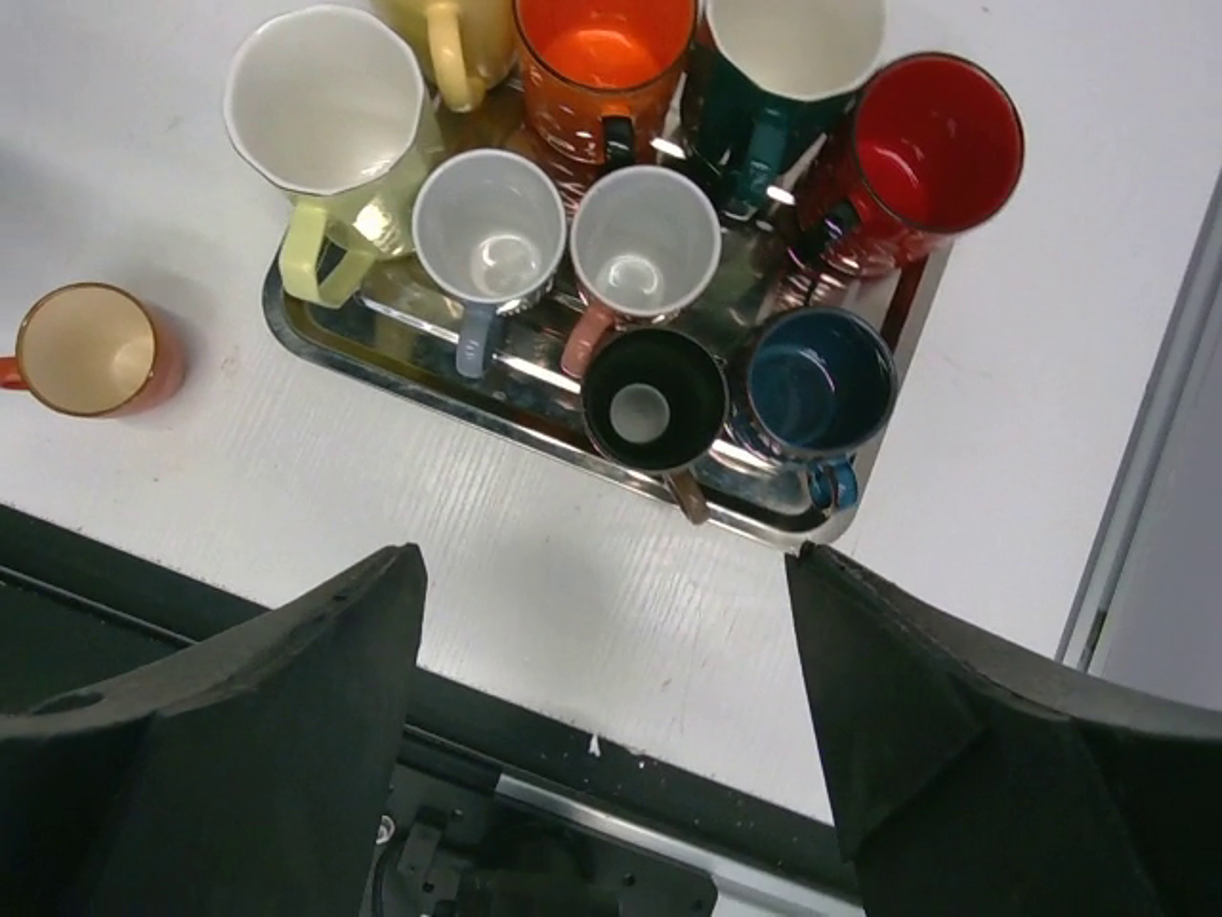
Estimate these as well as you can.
[request] Starting at the small orange mug at [604, 62] in the picture, which horizontal direction leads toward the blue mug at [812, 383], left or right?
[1] right [2] left
[reply] 1
[request] Which direction, left or right from the camera's perspective, does the blue mug at [812, 383] travel if someone pushes it directly away from the small orange mug at [604, 62]?
[1] right [2] left
[reply] 1
[request] To keep the part of the tray at [392, 339] in view, which half of the photo should you cover, the right or left?
[1] left [2] right
[reply] 2
